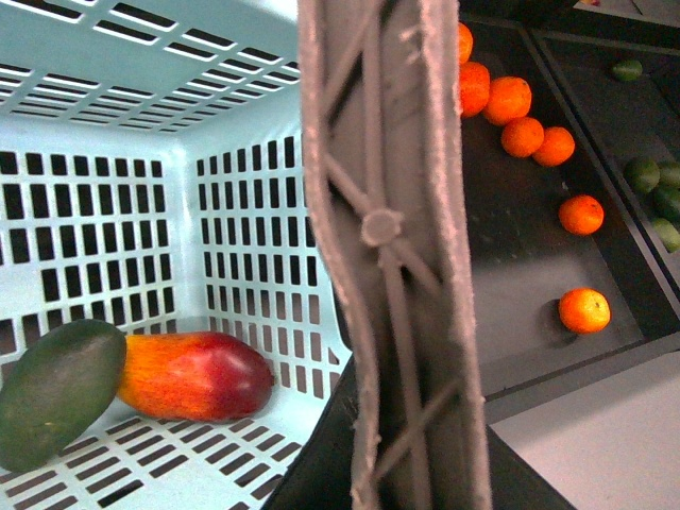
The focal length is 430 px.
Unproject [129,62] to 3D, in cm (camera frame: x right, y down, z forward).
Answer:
(-9.6, -9.0, 19.1)

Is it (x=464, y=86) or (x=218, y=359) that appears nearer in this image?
(x=218, y=359)

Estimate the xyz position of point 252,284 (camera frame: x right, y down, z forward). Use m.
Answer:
(-0.064, 0.017, 0.312)

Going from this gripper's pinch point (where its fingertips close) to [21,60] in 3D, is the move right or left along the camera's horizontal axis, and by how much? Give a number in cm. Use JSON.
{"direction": "left", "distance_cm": 14.4}

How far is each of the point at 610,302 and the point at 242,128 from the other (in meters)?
0.733

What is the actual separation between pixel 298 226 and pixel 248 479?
0.153 m

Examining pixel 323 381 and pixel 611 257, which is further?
pixel 611 257

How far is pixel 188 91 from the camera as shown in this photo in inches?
9.27

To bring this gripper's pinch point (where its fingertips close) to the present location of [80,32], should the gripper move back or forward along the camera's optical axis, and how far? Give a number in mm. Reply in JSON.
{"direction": "forward", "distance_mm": 61}

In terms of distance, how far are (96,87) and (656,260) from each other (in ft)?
2.905

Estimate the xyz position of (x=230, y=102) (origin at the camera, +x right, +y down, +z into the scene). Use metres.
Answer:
(-0.068, -0.098, 0.261)

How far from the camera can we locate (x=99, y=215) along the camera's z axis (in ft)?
0.966

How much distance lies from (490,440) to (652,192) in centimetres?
107.1

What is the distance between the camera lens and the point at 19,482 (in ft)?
0.721

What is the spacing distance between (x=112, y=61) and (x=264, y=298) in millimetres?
173

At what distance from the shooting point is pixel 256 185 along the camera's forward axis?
11.72 inches

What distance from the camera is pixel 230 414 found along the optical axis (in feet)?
0.906

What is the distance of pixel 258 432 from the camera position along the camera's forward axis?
0.272m

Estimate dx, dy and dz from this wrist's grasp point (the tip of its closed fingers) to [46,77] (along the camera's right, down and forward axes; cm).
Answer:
(-15.0, -10.6, 9.8)

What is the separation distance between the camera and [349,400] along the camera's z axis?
0.079 meters

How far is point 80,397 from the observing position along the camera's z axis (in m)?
0.232

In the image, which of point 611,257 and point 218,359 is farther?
point 611,257

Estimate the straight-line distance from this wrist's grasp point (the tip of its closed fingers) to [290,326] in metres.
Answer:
0.203

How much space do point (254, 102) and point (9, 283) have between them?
187mm

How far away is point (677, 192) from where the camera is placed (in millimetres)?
896
